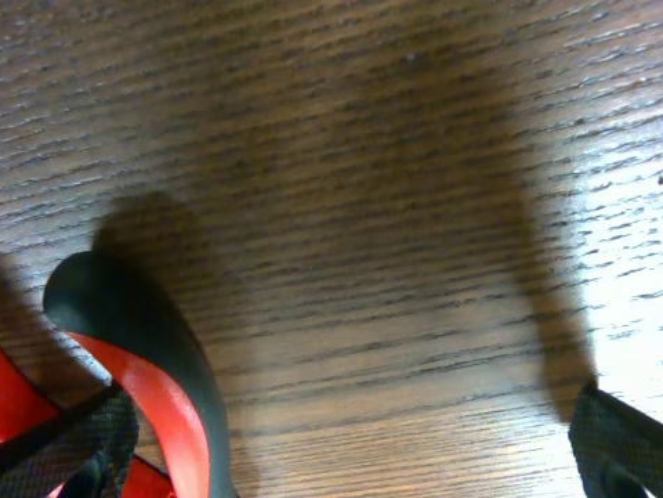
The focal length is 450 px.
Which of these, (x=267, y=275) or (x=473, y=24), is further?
(x=267, y=275)

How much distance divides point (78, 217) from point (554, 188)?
0.259 ft

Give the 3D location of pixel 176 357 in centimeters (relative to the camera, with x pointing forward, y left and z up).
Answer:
(8.1, 2.7, -1.9)

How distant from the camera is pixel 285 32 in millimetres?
61

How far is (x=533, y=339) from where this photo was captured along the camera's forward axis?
0.280ft

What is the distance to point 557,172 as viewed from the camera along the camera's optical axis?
68 millimetres

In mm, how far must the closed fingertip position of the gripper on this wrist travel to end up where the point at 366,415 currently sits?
5

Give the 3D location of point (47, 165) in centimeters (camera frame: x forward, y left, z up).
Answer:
(7.3, 4.5, 1.3)

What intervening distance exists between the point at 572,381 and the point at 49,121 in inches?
4.17

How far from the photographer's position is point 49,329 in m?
0.090

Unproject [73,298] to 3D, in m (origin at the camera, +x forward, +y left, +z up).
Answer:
(0.071, 0.040, -0.008)

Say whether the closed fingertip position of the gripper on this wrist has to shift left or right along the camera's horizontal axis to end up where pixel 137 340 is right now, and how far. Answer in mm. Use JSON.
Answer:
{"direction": "left", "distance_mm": 36}

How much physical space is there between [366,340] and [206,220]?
38mm

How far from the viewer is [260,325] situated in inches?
3.42

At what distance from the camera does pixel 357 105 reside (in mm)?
65

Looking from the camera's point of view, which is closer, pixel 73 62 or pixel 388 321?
pixel 73 62

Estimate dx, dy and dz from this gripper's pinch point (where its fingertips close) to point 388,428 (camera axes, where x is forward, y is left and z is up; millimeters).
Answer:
(5, -9, -6)

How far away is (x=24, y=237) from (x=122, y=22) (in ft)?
0.139

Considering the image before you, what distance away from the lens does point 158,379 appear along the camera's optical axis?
7.8 cm

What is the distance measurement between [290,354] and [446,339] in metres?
0.031

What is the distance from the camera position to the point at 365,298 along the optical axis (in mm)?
82

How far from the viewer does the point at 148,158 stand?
0.234 feet

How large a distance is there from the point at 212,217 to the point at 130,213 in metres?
0.014
